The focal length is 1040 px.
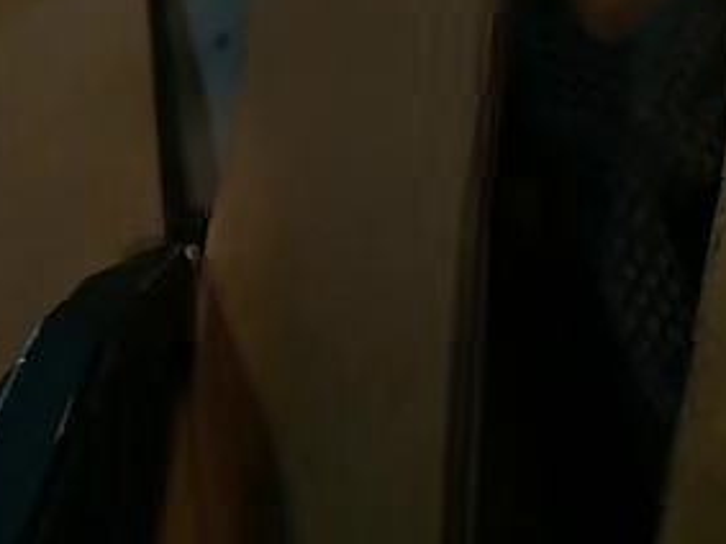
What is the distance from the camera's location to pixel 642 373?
0.117 m

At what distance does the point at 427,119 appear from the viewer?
10.8 centimetres

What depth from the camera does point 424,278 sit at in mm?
103

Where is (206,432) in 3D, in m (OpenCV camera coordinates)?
(-0.015, 0.015, 0.106)

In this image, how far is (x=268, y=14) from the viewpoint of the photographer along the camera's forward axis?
117 millimetres

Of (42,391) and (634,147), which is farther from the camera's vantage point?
(634,147)

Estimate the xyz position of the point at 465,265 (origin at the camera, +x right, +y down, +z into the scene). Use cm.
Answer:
(1.0, -0.1, 10.3)

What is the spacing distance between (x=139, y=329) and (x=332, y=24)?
0.134 ft

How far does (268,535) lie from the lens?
10.0cm

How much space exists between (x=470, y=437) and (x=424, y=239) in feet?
0.066

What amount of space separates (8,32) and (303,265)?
0.058 metres

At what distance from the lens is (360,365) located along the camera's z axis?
0.101 meters

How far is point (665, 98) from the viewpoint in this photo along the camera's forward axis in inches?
5.14

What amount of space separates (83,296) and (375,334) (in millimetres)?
27

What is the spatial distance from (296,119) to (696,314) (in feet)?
0.165

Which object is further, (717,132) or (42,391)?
(717,132)

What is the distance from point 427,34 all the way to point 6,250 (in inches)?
2.20

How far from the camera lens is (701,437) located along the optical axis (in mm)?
110

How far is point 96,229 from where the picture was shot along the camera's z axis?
125mm

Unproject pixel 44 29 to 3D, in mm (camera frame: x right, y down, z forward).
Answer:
(-42, -32, 135)
